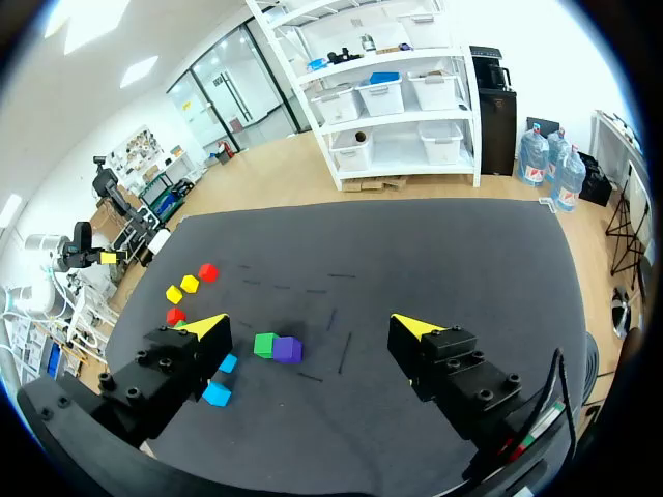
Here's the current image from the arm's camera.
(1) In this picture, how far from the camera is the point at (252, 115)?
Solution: Close to 3.703 m.
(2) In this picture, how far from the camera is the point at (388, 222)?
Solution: Close to 0.375 m.
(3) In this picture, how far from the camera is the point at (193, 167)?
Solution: Close to 4.414 m.
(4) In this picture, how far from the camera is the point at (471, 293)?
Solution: Close to 0.232 m.
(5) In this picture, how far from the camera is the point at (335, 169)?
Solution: Close to 1.681 m.
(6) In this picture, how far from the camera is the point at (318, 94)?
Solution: Close to 1.295 m.
